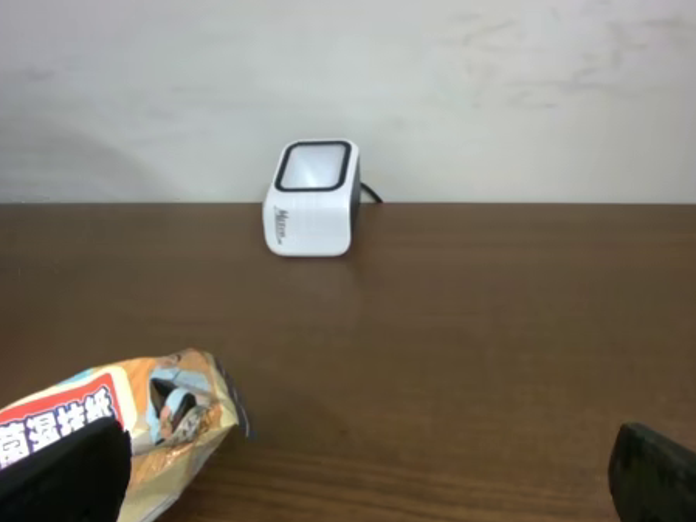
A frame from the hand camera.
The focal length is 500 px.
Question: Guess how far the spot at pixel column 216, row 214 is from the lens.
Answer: About 657 millimeters

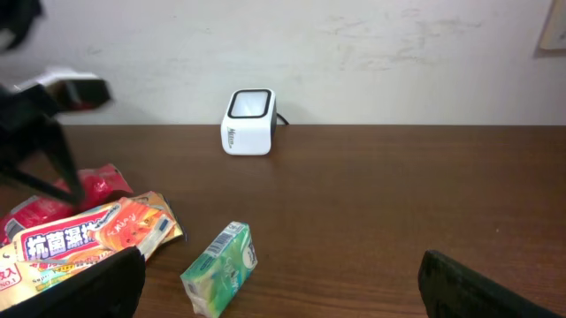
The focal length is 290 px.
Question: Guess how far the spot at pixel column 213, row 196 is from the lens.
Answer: About 425 millimeters

